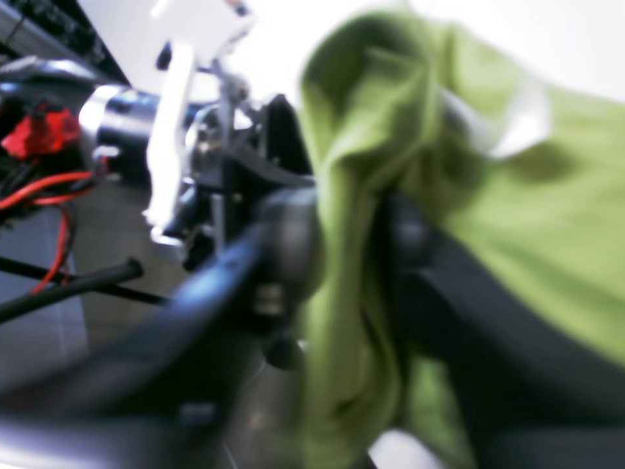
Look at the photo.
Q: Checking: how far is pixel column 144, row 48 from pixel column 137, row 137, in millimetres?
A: 349 mm or so.
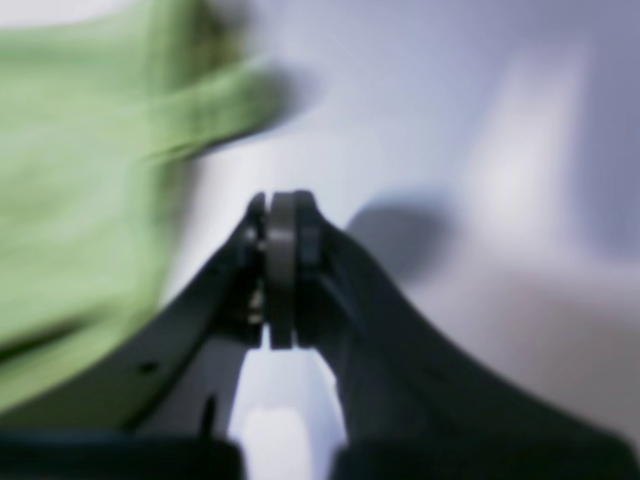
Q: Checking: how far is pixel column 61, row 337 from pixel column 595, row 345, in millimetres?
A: 207 mm or so.
